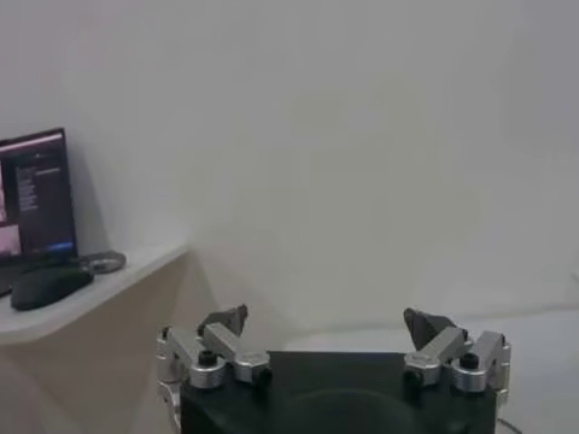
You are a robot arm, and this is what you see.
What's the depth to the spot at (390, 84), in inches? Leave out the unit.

25.2

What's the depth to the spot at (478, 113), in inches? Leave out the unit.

24.2

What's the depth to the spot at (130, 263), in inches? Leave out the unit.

27.0

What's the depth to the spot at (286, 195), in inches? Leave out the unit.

28.3

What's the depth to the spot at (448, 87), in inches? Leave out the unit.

24.4

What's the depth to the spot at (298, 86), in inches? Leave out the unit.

26.7

